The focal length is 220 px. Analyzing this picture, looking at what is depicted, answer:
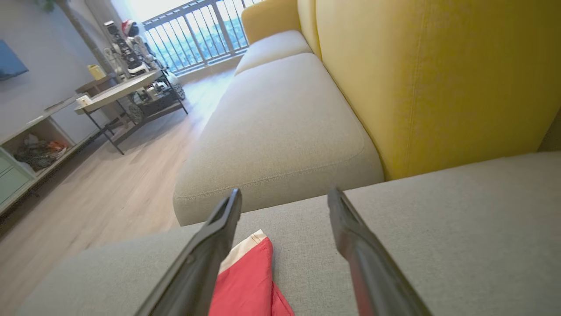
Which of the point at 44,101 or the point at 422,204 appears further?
the point at 44,101

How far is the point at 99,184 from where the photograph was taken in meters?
1.517

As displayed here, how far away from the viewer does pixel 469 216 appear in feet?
0.916

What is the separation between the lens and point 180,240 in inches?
15.86

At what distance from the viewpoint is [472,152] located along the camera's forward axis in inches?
15.14

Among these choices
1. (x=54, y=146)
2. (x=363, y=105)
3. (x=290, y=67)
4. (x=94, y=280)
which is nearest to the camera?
(x=94, y=280)

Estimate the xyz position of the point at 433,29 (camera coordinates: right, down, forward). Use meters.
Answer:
(0.205, -0.170, 0.285)

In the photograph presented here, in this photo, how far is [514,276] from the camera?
21.2cm

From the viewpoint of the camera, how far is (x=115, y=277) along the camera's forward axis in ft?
1.223

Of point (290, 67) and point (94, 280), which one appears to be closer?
point (94, 280)

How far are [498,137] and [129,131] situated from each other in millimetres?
2259

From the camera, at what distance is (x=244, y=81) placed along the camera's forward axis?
1148mm

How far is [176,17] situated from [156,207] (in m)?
2.755

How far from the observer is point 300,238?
324 mm

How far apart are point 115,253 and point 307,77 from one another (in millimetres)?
848

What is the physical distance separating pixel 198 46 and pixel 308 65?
2.513 meters

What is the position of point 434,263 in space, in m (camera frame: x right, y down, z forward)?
(0.177, 0.123, 0.246)

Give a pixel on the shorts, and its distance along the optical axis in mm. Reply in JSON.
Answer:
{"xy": [248, 281], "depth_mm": 280}
